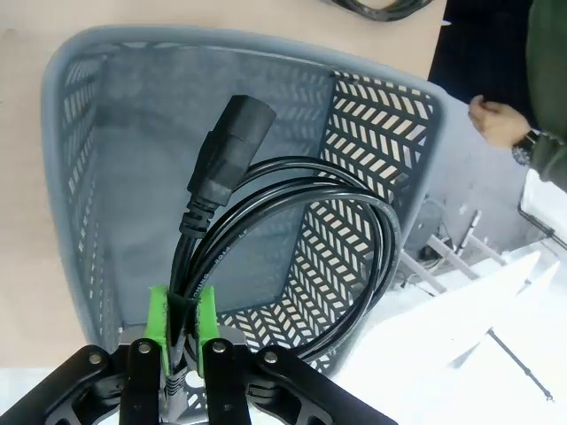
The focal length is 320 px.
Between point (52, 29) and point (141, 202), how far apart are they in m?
0.180

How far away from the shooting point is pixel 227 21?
8.13 inches

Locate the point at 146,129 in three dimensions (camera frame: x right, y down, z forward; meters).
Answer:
(-0.107, -0.076, 0.241)

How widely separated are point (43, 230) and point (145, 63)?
201mm

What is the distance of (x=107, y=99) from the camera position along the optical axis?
0.223 metres

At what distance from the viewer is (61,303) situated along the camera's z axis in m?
0.319

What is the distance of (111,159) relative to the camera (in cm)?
24.9

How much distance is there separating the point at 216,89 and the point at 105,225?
162 millimetres

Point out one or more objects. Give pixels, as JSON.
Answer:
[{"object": "coiled power cord", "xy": [229, 151]}]

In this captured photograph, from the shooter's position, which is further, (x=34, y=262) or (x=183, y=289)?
(x=34, y=262)

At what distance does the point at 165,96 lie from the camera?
0.755 ft

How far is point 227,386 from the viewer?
3.31 inches

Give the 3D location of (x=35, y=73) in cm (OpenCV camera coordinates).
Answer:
(-21.2, -13.0, 20.3)

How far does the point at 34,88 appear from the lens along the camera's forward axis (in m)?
0.209

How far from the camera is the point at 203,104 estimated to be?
237mm

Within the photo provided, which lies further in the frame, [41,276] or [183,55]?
[41,276]

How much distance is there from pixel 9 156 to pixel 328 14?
0.317 m

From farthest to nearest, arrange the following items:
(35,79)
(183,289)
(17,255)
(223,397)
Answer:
(17,255)
(35,79)
(183,289)
(223,397)
